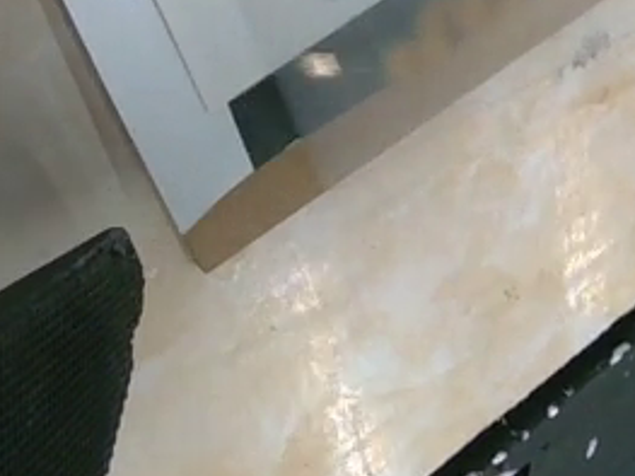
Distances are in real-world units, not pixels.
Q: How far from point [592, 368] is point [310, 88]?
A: Approx. 0.12 m
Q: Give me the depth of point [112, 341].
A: Approx. 0.14 m
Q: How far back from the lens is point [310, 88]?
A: Approx. 0.17 m
